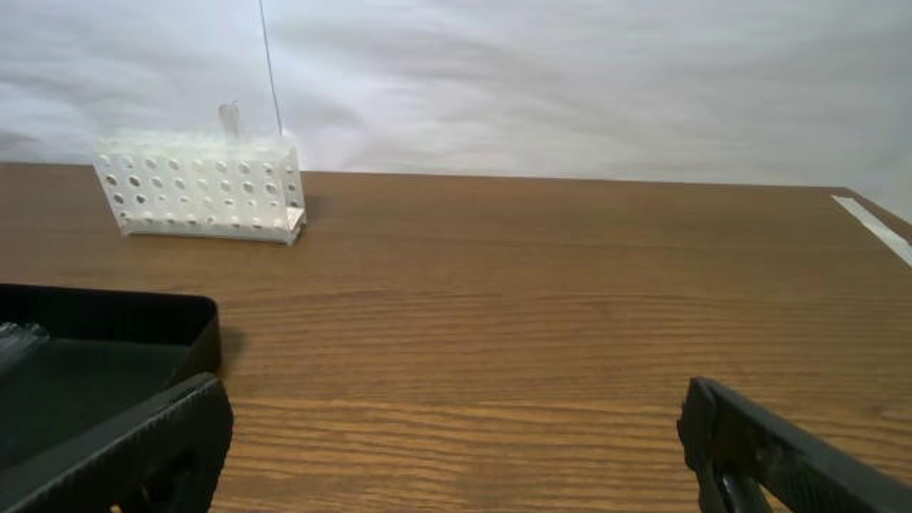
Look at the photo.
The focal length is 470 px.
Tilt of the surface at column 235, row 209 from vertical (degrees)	1
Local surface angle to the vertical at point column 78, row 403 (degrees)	89
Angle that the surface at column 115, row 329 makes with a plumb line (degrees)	9
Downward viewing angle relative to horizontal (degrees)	33
